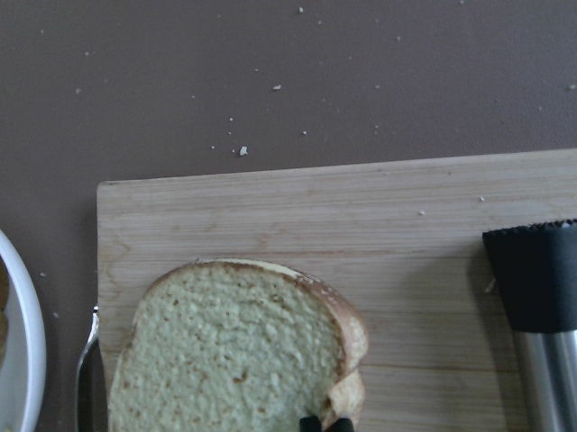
### What is the depth value of the surface at 459,239? In inches, please. Just the number.
6.9

### distance from the surface at 111,143 to the surface at 286,386? In inches, please. Just the number.
6.6

### From where this photo was taken, how far away is the surface at 66,63? In inches, please. Just the number.
9.7

### Find the distance between the surface at 181,45 and the camera. In inches, please. Just the number.
9.0

### Which has more distance from the camera: the surface at 111,143 or the surface at 286,386?
surface at 111,143

